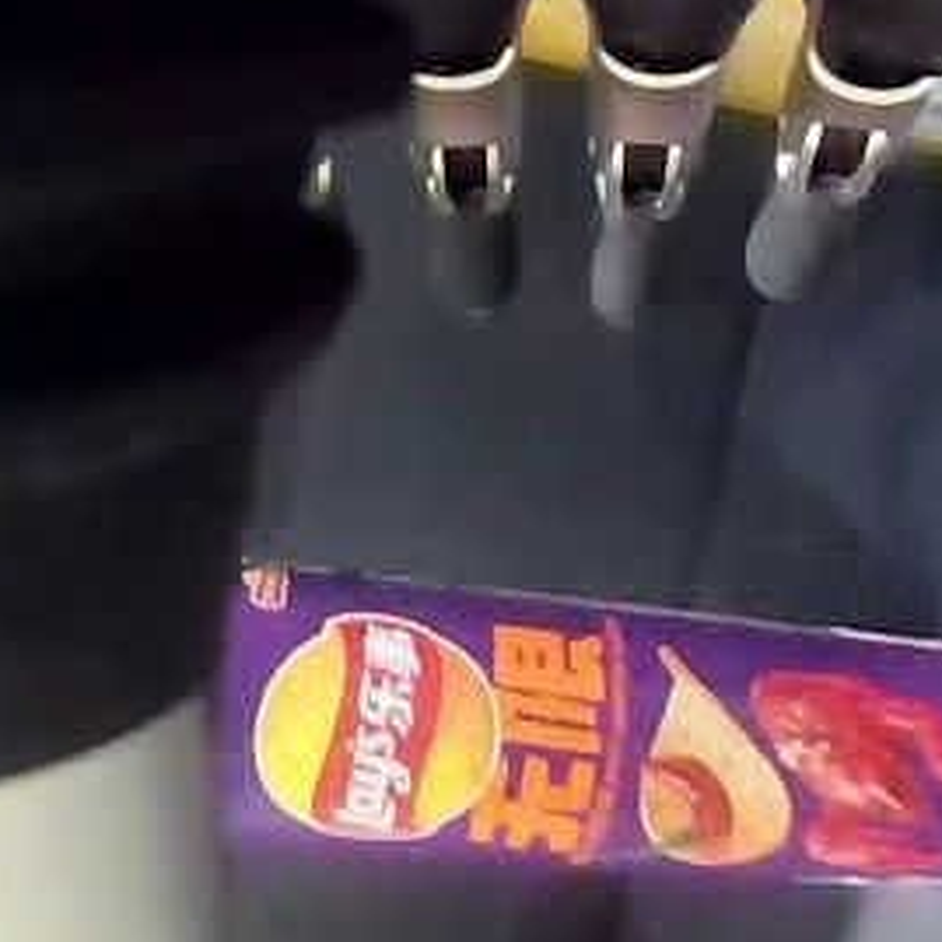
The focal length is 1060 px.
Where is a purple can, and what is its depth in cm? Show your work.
Location: (400, 719)
Edges: (620, 865), (638, 610)
Span in the image = sqrt((638 - 620)**2 + (865 - 610)**2) = 256 px
Physical span ~ 4.6 cm
Distance from the camera = focal length * physical span / span in the image = 1060 * 4.6 / 256 = 19.0 cm
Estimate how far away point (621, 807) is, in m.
0.190
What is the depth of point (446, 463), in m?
0.408
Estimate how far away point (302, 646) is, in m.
0.180
